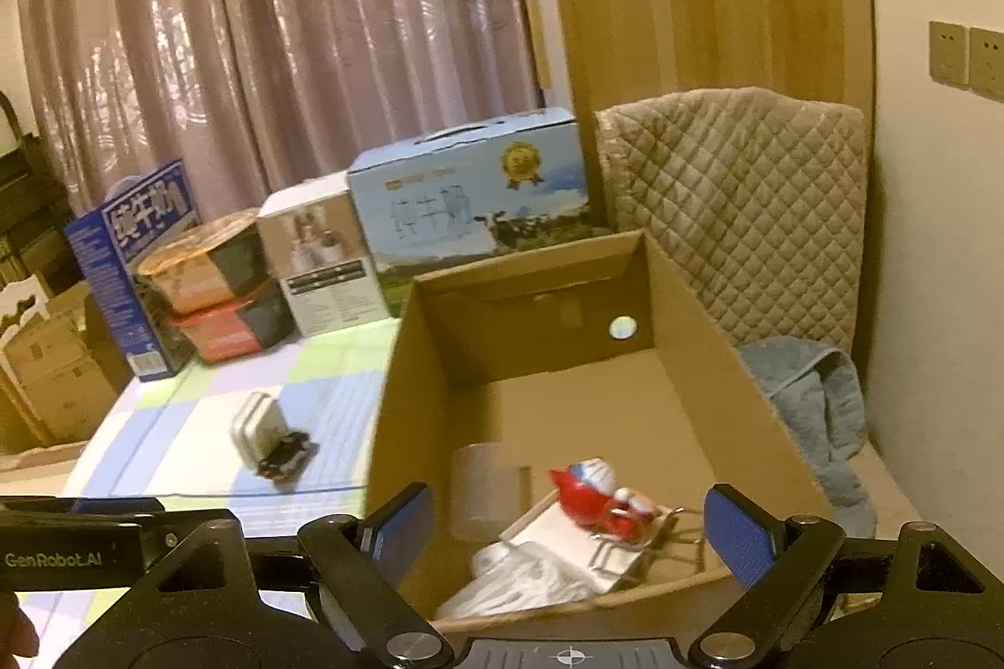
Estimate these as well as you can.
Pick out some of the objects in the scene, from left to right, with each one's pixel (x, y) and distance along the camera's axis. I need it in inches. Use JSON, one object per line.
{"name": "blue milk carton box", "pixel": [127, 220], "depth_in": 21.5}
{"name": "instant noodle bowl", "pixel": [222, 260], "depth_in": 22.0}
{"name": "instant noodle bowl", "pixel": [253, 323], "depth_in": 24.7}
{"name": "white product box", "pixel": [313, 238], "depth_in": 23.4}
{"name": "blue milk carton box", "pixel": [444, 199], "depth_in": 23.3}
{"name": "clear plastic container", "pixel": [488, 495], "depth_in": 15.2}
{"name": "clear plastic bag", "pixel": [508, 578], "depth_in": 12.5}
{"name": "open cardboard box", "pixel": [562, 355], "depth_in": 20.6}
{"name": "red and white toy", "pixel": [590, 494], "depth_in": 13.6}
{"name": "quilted beige chair", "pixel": [757, 196], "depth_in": 28.5}
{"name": "gray blue towel", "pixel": [814, 387], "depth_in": 29.9}

